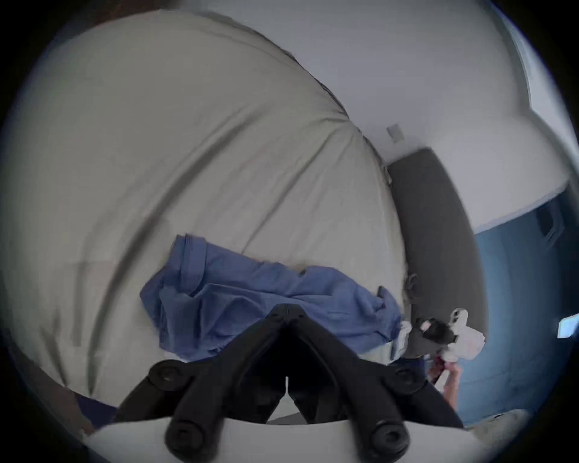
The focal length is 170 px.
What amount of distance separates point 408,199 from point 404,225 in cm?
22.5

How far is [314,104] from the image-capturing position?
566mm

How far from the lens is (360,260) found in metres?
0.432

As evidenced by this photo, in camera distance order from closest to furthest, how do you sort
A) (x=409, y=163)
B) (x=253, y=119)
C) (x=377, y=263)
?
1. (x=253, y=119)
2. (x=377, y=263)
3. (x=409, y=163)

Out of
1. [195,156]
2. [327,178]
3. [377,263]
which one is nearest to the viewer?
[195,156]

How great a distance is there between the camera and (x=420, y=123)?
0.928 meters

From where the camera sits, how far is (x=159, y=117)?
0.503 feet

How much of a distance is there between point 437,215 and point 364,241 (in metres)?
0.834

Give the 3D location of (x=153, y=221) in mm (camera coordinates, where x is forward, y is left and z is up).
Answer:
(140, 139, 11)

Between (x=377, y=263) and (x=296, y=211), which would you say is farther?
(x=377, y=263)

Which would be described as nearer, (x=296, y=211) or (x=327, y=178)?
(x=296, y=211)

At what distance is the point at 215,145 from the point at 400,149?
62.80 inches

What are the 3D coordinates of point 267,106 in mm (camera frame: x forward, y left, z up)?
(330, 51, 294)

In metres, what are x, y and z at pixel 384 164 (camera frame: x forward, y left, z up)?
(1.350, -0.878, 0.629)

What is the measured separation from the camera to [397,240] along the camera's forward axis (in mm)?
847

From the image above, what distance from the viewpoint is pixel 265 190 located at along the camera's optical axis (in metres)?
0.257

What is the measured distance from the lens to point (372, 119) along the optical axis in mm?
1054

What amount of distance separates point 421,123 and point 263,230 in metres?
1.566

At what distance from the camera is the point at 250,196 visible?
0.772 feet

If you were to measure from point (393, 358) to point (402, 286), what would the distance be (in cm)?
37.8

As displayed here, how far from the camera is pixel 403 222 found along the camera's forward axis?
1034 mm

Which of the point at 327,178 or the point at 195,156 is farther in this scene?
the point at 327,178

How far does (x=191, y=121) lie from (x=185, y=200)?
0.128m
